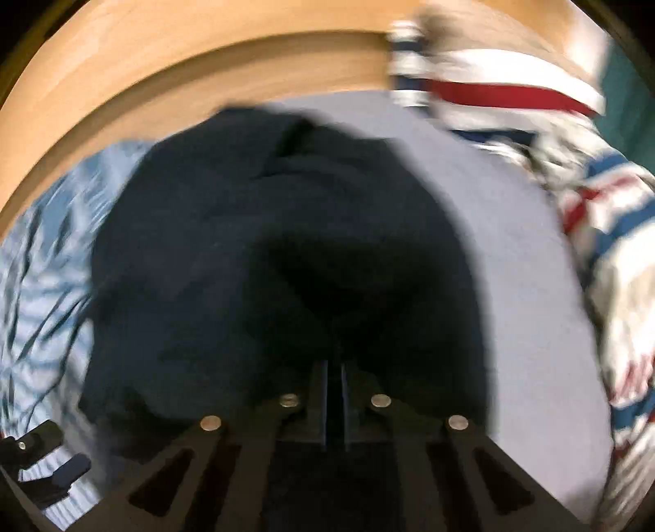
does the camera sit more than 43 centimeters from the point at (342, 120)
no
Please report the distance between the lens and the point at (534, 376).
16.0 centimeters
Camera distance of the point at (498, 439)?
14.1 centimeters
How far off is the point at (314, 324) from the point at (534, 376)?
21.0 centimeters
How far is the point at (249, 264) from the point at (251, 250)?
0.8 centimeters
What's the straight distance from the point at (498, 439) over to the point at (342, 120)?
38.0 centimeters
